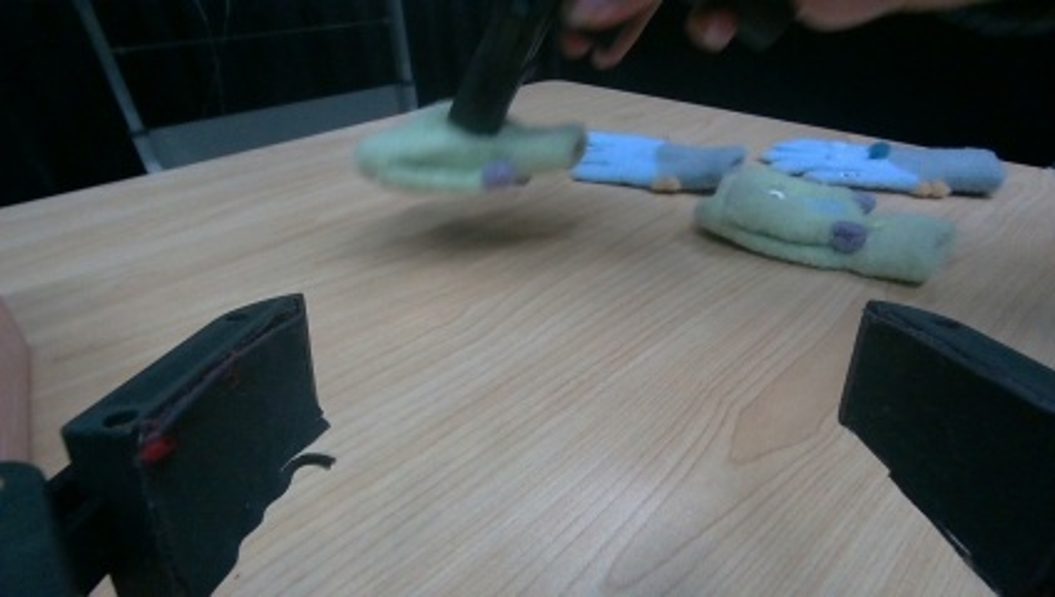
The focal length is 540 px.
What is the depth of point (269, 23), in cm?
153.2
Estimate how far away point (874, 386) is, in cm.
8.0
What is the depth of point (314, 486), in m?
0.17
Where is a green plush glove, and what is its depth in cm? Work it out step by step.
Pixel: (424, 155)
Opposite edges: (365, 141), (578, 157)
Apparent size = √((578 − 365)² + (157 − 141)²) = 214 px
True size ≈ 10.5 cm
Distance = focal length × true size / apparent size = 540 × 10.5 / 214 = 26.5 cm
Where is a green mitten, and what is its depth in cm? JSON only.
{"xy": [792, 217], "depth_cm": 26.9}
